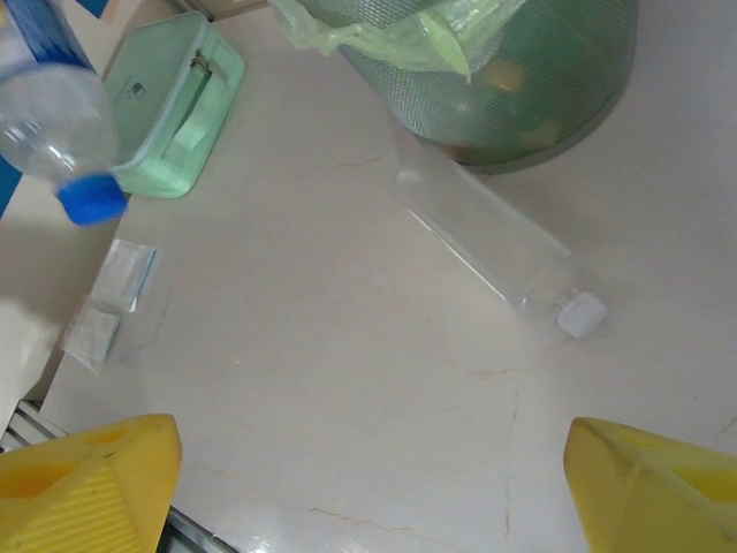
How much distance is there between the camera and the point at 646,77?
0.377 metres

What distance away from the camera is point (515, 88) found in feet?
0.997

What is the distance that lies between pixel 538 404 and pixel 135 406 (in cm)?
48.2

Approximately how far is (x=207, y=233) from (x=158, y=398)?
21.7 centimetres

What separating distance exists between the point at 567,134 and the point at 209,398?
44.6 cm

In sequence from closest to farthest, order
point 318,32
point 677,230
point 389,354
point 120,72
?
point 318,32 < point 677,230 < point 389,354 < point 120,72

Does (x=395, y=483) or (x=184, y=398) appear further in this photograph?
(x=184, y=398)

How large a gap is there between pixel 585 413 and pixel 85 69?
0.384 meters

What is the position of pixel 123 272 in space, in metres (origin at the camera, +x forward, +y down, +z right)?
(0.664, -0.006, -0.358)

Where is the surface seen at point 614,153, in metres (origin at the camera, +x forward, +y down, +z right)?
(0.369, -0.101, 0.204)

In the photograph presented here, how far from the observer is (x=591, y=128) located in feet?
1.248

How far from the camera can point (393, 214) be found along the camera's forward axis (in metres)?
0.462

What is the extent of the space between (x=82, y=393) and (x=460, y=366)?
546 millimetres

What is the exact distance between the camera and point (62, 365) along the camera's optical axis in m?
0.676

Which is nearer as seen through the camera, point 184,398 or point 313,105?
point 184,398

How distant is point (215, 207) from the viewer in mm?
613

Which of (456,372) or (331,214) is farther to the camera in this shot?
(331,214)

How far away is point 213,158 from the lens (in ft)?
2.148

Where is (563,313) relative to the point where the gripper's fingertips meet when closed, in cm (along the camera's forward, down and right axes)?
(21.7, -0.8, 13.5)

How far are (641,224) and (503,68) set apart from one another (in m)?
0.164

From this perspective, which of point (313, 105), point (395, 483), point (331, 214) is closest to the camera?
point (395, 483)

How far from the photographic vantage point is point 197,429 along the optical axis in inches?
19.70

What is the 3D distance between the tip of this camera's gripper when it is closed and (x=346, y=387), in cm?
33.7

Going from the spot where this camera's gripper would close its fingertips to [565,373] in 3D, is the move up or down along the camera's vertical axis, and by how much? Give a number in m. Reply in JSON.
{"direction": "down", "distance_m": 0.039}

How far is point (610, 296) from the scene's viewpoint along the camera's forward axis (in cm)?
33.6

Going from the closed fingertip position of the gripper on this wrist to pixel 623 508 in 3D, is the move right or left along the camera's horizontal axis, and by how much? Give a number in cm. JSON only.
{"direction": "right", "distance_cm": 4.2}

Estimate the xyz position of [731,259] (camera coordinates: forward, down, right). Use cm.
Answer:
(30.6, -1.1, 25.0)
